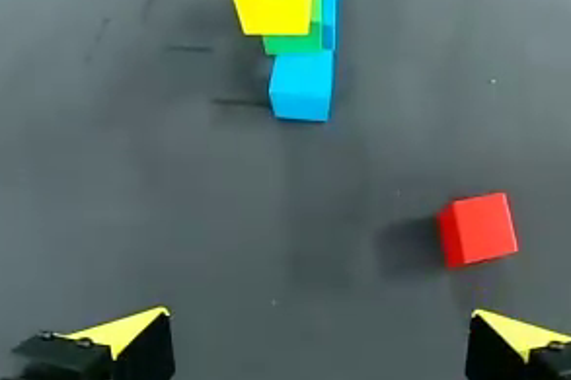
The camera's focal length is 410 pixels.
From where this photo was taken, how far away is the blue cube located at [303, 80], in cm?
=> 20.8 cm
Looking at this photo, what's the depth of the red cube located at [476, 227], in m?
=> 0.186 m
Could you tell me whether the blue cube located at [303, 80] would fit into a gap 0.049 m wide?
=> Yes
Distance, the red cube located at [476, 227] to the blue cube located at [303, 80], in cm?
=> 11.3 cm
